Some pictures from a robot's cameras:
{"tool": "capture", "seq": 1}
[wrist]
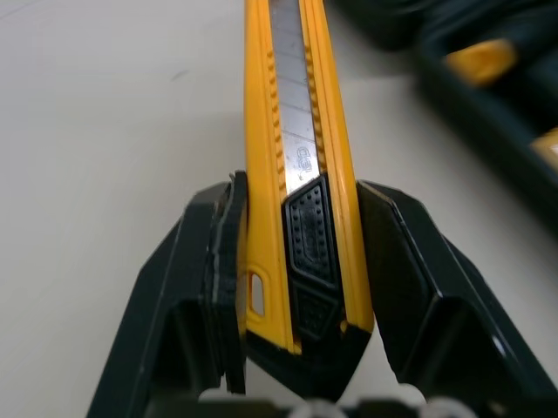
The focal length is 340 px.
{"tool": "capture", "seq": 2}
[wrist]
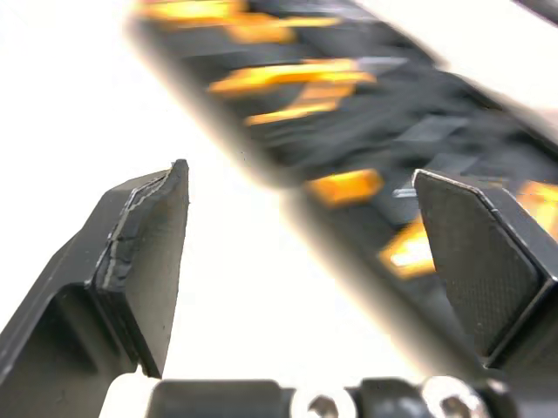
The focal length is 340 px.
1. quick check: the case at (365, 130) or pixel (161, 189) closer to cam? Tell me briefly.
Between the case at (365, 130) and pixel (161, 189), the one closer to the camera is pixel (161, 189).
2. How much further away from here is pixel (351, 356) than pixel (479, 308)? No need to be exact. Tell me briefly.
Measured from the camera, pixel (351, 356) sits behind pixel (479, 308) by 3 in.
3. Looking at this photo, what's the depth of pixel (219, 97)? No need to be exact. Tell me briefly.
The camera sees pixel (219, 97) at a depth of 8 in.
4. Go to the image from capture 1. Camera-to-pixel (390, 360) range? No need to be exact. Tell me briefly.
Looking through the camera, pixel (390, 360) is about 3 in away.
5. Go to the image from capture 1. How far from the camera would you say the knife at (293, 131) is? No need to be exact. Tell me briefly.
The depth of the knife at (293, 131) is 4 in.
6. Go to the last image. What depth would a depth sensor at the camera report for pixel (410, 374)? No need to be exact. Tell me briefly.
Pixel (410, 374) appears at a camera distance of 5 in.
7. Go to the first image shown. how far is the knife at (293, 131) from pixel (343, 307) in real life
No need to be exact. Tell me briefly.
The segment joining pixel (343, 307) and the knife at (293, 131) has a length of 2 in.
